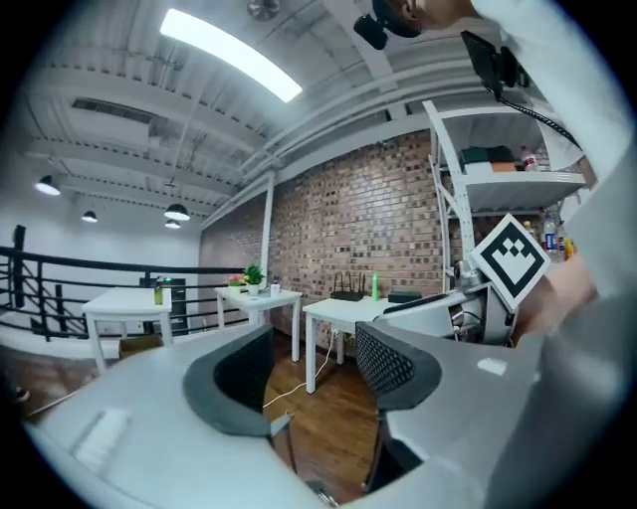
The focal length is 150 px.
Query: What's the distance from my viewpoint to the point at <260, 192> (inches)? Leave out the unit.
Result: 102.1
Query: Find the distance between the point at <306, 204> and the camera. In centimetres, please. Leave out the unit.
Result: 188.5
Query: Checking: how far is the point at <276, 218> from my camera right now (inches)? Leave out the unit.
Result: 88.0
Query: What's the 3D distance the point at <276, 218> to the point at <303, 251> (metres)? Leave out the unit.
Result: 0.787
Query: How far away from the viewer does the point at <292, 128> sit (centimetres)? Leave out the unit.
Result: 139.9
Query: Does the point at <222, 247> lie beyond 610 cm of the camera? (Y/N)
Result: N
